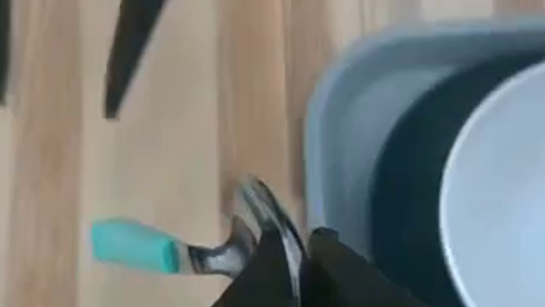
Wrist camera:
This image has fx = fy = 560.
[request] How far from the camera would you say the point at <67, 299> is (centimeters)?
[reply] roughly 32.4 cm
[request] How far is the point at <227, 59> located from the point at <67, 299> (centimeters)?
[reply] roughly 17.6 cm
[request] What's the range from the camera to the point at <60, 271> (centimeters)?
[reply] roughly 32.9 cm
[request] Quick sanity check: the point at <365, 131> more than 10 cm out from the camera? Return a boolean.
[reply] true
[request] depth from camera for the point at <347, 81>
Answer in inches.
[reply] roughly 12.8 in
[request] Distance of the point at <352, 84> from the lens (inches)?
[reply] roughly 12.9 in
